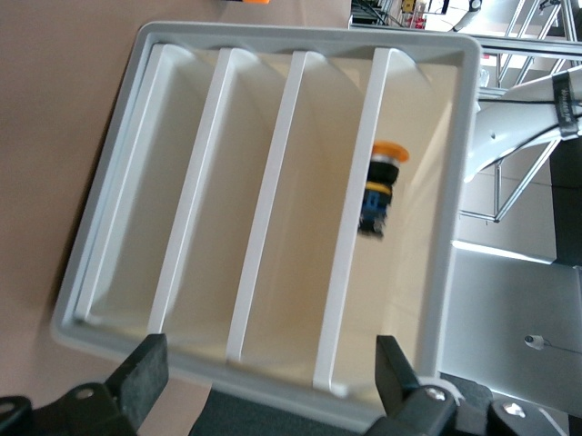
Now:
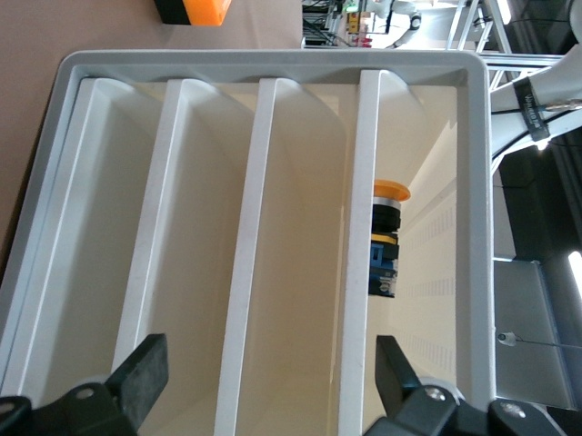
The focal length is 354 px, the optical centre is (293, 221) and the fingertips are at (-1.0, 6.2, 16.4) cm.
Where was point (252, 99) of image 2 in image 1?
[286, 68]
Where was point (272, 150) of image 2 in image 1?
[297, 114]
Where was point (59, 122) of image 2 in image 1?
[134, 79]
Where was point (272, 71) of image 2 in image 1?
[304, 45]
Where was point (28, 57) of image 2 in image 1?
[117, 26]
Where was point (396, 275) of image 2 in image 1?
[386, 219]
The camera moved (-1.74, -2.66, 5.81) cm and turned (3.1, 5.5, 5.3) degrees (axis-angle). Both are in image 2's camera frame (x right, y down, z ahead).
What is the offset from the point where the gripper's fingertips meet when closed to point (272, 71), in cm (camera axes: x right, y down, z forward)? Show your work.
In image 1: (304, 45)
Lens distortion: small
Corrected for the turn = (304, 45) rotated by (-3.1, -5.5, -5.3) degrees = (255, 69)
Disparity in x = 255 - 272 = -17 px
Pixels from centre = 255 - 293 = -38 px
Depth = (focal length * move right - pixels from centre * move ahead) / disparity = (354 * (-1.74) - (-38) * 5.81) / (-17) = (-615.96 - (-220.78)) / (-17) = -395.18 / (-17) = 23.2 cm
Right of the camera ≈ -1.4 cm
Down from the camera ≈ -10.0 cm
From the fingertips = (right, down, depth) - fingertips = (-1.4, -10.0, 23.2) - (-1.0, 6.2, 16.4) = (-0.4, -16.2, 6.8) cm
Is that point where the fingertips would close? no
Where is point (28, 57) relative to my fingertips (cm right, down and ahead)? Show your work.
In image 1: (117, 26)
Lens distortion: small
Corrected for the turn = (117, 26) rotated by (-3.1, -5.5, -5.3) degrees = (61, 59)
Disparity in x = 61 - 28 = 33 px
Pixels from centre = 61 - 293 = -232 px
Depth = (focal length * move right - pixels from centre * move ahead) / disparity = (354 * (-1.74) - (-232) * 5.81) / 33 = (-615.96 - (-1347.92)) / 33 = 731.96 / 33 = 22.2 cm
Right of the camera ≈ -16.8 cm
Down from the camera ≈ -10.4 cm
From the fingertips = (right, down, depth) - fingertips = (-16.8, -10.4, 22.2) - (-1.0, 6.2, 16.4) = (-15.8, -16.6, 5.8) cm
Is that point where the fingertips would close? no
